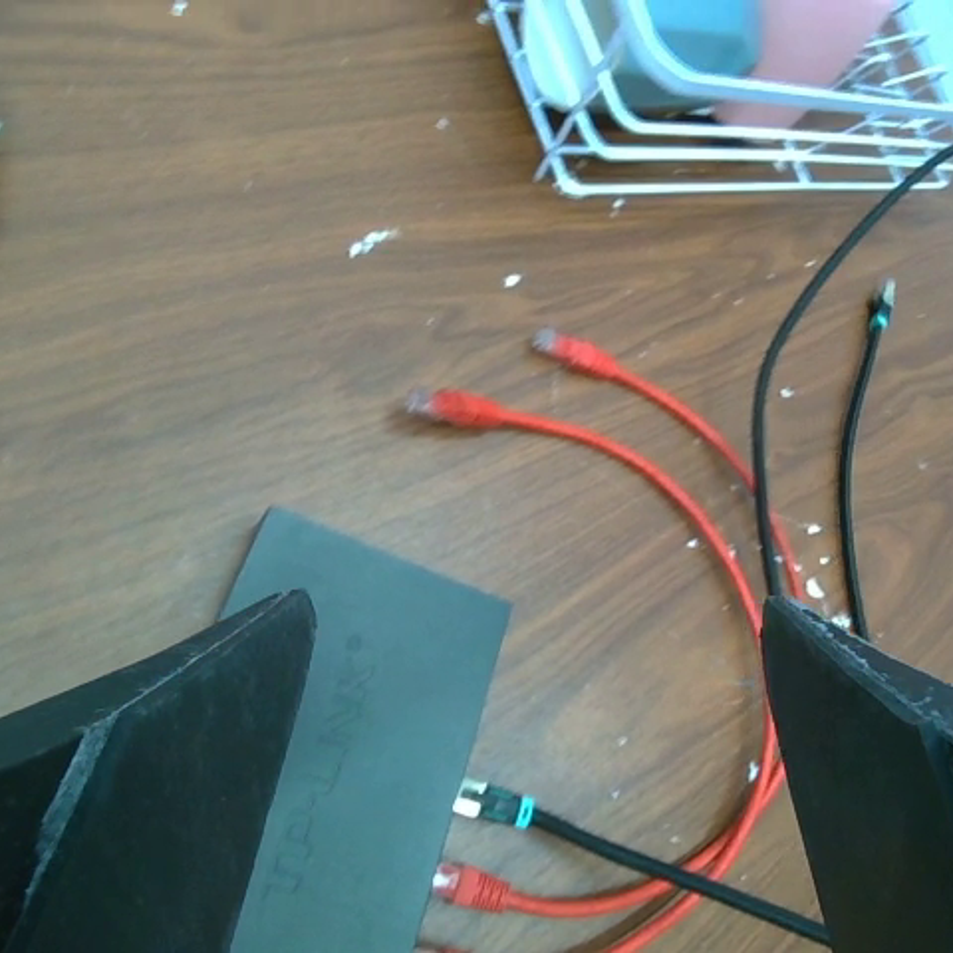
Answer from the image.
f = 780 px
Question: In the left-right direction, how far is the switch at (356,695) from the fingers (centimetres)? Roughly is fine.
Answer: Approximately 7 centimetres left.

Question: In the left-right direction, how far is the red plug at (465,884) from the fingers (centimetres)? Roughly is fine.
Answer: Approximately 3 centimetres left.

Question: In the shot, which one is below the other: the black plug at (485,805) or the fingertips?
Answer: In the shot, the black plug at (485,805) is below the fingertips.

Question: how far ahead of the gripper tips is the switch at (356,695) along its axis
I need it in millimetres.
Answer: 43 millimetres in the pointing direction.

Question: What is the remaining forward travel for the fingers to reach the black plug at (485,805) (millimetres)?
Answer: Roughly 20 millimetres ahead of the tips.

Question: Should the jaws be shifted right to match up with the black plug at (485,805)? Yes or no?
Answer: no

